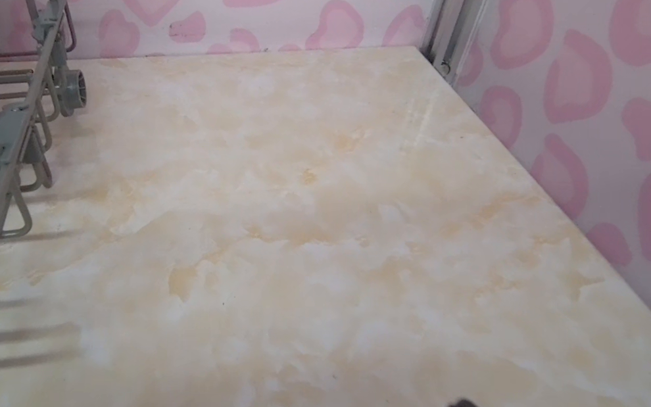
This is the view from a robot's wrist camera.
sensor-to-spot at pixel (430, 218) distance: 296 mm
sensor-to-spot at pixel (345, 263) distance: 257 mm
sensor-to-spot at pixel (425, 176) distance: 325 mm
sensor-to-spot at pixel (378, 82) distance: 403 mm
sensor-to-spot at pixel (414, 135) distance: 356 mm
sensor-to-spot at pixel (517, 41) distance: 433 mm
